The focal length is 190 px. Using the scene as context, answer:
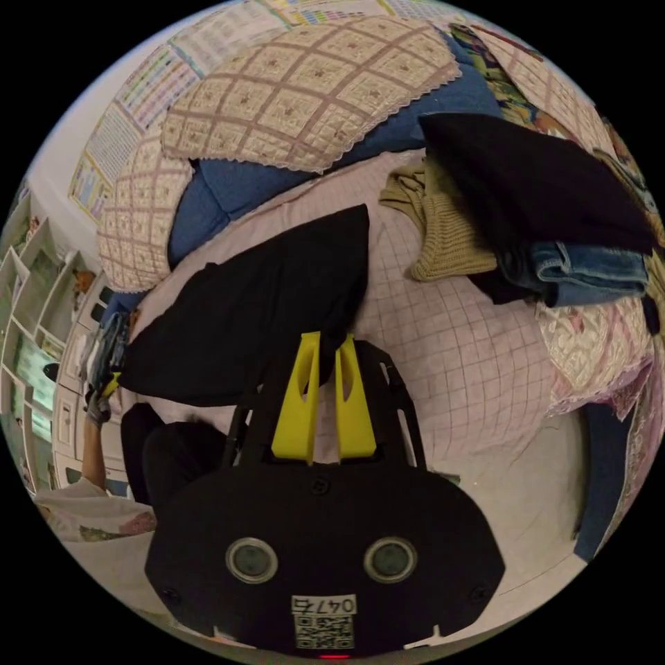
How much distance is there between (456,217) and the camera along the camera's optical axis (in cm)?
22.9

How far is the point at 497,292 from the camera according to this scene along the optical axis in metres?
0.215

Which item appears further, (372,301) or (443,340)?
(372,301)

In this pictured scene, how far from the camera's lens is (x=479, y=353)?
0.700ft

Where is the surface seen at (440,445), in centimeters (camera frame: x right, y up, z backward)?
(14.9, -15.2, -23.1)

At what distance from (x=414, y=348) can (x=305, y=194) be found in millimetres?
626

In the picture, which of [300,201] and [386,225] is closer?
[386,225]

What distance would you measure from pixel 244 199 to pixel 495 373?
1.001m

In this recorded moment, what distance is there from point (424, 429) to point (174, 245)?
50.98 inches

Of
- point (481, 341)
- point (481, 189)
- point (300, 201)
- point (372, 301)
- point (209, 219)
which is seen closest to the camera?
point (481, 189)

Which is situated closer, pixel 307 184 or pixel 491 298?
pixel 491 298

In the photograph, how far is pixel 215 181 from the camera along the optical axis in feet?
1.961

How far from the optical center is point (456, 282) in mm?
257

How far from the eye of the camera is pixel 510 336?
200 mm

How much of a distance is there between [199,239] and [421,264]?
1089 millimetres

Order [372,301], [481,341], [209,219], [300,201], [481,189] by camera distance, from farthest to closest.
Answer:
1. [209,219]
2. [300,201]
3. [372,301]
4. [481,341]
5. [481,189]

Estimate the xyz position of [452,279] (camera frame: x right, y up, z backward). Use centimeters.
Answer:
(18.0, 9.2, -26.2)

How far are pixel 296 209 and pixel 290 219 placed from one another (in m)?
0.054

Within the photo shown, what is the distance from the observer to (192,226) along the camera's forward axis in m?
0.728

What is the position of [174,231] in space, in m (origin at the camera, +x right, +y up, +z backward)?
(-0.842, 0.557, -0.712)

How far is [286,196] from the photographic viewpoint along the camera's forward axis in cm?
61.1

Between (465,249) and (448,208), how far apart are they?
0.092 meters

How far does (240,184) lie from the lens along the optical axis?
59.9cm
